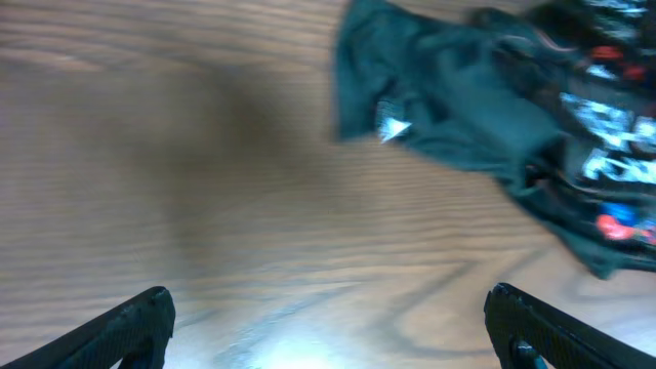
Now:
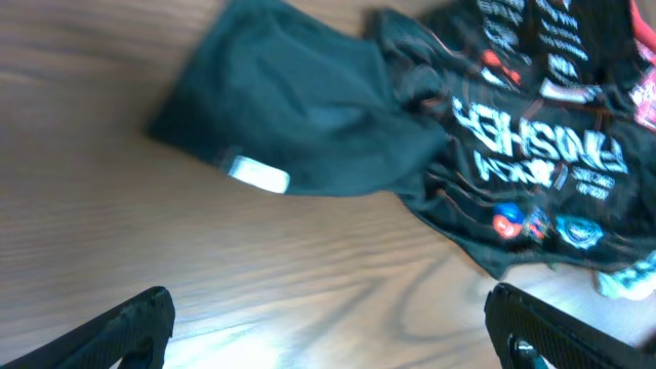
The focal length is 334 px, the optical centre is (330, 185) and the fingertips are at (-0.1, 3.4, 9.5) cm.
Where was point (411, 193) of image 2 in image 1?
[511, 177]
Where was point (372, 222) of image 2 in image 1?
[470, 205]
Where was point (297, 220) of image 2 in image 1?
[399, 197]
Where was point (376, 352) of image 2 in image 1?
[467, 329]
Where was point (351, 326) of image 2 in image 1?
[443, 301]
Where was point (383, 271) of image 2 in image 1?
[478, 254]
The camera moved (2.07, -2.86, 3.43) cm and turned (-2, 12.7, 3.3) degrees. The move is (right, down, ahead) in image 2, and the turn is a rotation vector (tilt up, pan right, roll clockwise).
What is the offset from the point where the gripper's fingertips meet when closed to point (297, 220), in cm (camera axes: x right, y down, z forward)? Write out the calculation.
In image 1: (399, 197)
Lens distortion: small
With the camera's turn undone = (399, 197) rotated by (2, -12.7, -3.3) degrees = (324, 183)
Parallax in y = 183 − 220 = -37 px
Pixels from centre = 183 − 185 = -2 px
Depth = (focal length × move down − pixels from centre × move ahead) ÷ parallax = (334 × (-2.86) − (-2) × 3.43) ÷ (-37) = (-955.24 − (-6.86)) ÷ (-37) = -948.38 ÷ (-37) = 25.6 cm
Right of the camera = (x − centre x) × depth ÷ focal length = (297 − 330) × 25.6 ÷ 334 = -2.5 cm
Down from the camera = (y − centre y) × depth ÷ focal length = (220 − 185) × 25.6 ÷ 334 = 2.7 cm
Offset = (right, down, depth) − fingertips = (-2.5, 2.7, 25.6) − (-0.1, 3.4, 9.5) = (-2.4, -0.7, 16.1) cm
If I closed now, would that point be between the fingertips? no
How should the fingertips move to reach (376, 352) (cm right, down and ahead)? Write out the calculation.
In image 1: (467, 329)
Lens distortion: small
With the camera's turn undone = (467, 329) rotated by (2, -12.7, -3.3) degrees = (392, 301)
Parallax in y = 301 − 352 = -51 px
Pixels from centre = 301 − 185 = 116 px
Depth = (focal length × move down − pixels from centre × move ahead) ÷ parallax = (334 × (-2.86) − 116 × 3.43) ÷ (-51) = (-955.24 − 397.88) ÷ (-51) = -1353.12 ÷ (-51) = 26.5 cm
Right of the camera ≈ 3.7 cm
Down from the camera ≈ 13.4 cm
Offset = (right, down, depth) − fingertips = (3.7, 13.4, 26.5) − (-0.1, 3.4, 9.5) = (3.8, 10.0, 17.0) cm
If I closed now, would that point be between the fingertips? no
